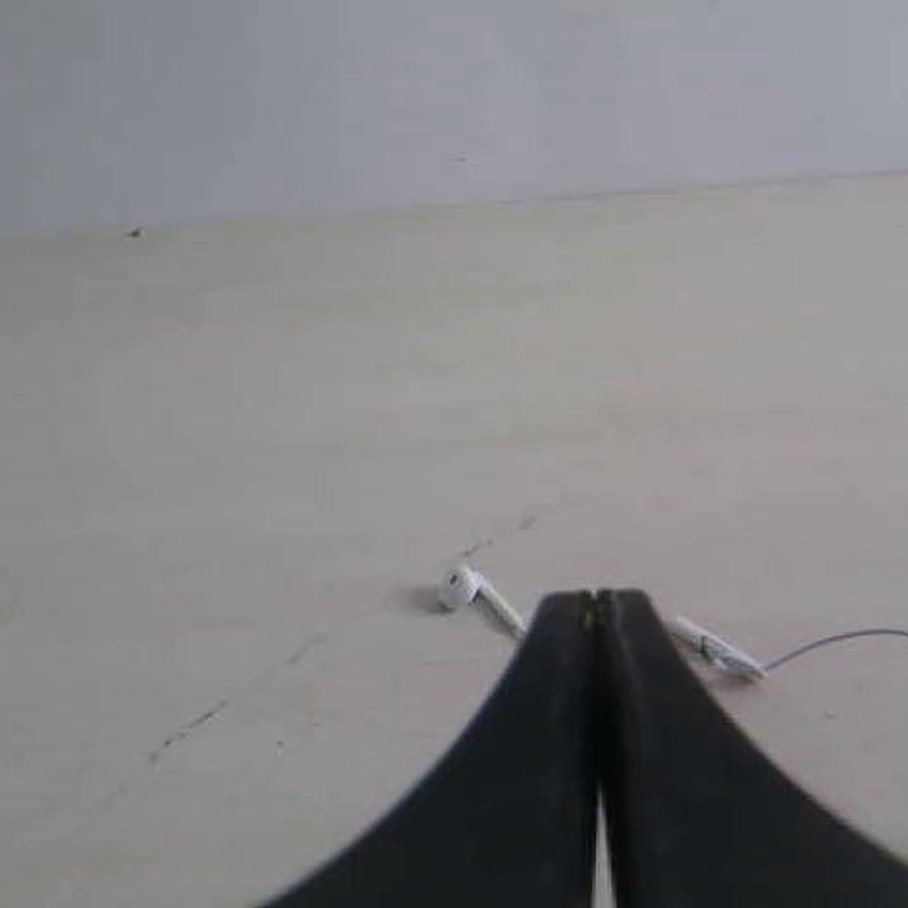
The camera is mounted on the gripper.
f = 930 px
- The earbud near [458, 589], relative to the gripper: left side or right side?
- left
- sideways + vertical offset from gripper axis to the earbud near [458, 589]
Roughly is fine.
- 0.05 m left / 0.12 m down
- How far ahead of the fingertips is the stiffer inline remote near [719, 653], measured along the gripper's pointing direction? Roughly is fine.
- 0.18 m
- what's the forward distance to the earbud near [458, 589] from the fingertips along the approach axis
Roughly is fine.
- 0.21 m
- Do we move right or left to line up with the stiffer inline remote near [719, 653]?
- right
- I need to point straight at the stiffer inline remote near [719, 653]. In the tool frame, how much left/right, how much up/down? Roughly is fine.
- 0.05 m right / 0.12 m down
